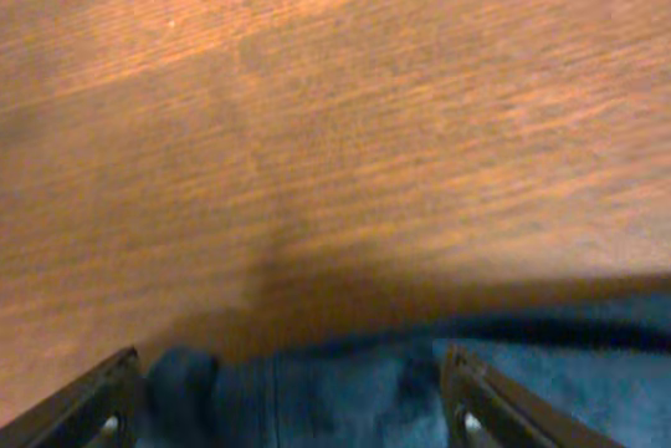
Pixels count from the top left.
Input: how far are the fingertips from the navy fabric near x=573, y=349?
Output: 9.5 cm.
